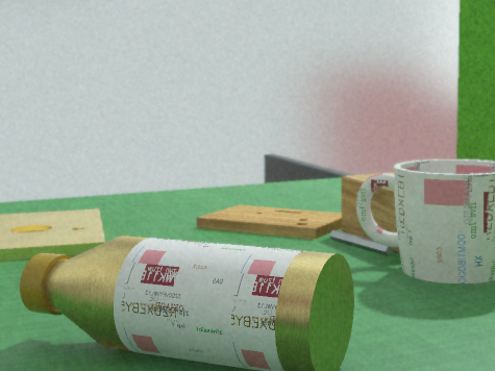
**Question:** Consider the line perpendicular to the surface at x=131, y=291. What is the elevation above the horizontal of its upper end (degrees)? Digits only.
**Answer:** 21

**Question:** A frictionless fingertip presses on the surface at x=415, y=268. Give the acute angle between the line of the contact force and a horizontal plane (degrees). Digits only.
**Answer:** 10

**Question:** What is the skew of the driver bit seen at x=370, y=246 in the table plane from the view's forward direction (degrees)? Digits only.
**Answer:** 30

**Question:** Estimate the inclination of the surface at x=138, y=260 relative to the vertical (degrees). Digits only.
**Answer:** 52

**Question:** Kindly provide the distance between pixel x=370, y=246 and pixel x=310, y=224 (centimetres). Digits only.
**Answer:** 7.6

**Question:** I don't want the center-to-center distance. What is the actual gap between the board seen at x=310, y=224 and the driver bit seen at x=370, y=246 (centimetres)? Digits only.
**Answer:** 1.2

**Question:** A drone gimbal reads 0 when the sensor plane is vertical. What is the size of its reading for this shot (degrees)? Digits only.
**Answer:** 8

